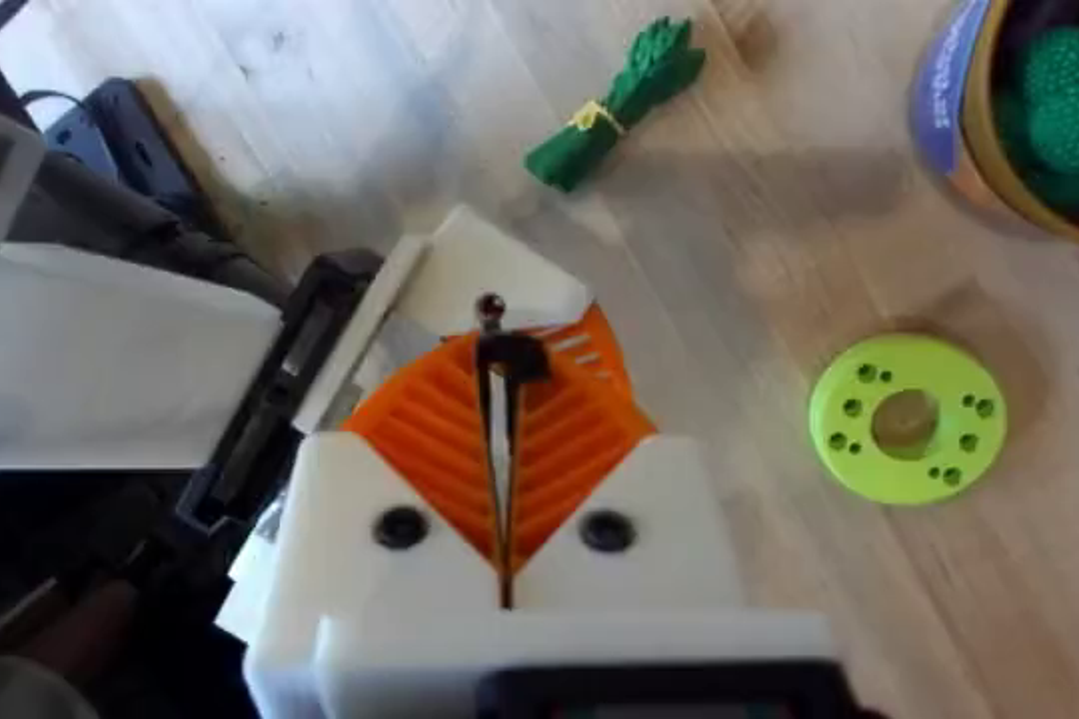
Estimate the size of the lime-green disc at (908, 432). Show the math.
Physical span ~ 8.8 cm
Edge pixels: (908, 334), (908, 504)
Span in pixels = 504 - 334 = 170 px
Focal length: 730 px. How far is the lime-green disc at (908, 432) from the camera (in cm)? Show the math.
Distance = focal length * physical span / span in pixels = 730 * 8.8 / 170 = 37.8 cm
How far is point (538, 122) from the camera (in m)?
0.390
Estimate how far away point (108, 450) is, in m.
0.196
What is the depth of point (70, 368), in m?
0.176
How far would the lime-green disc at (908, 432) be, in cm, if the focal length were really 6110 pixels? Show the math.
Distance = focal length * physical span / span in pixels = 6110 * 8.8 / 170 = 316.3 cm
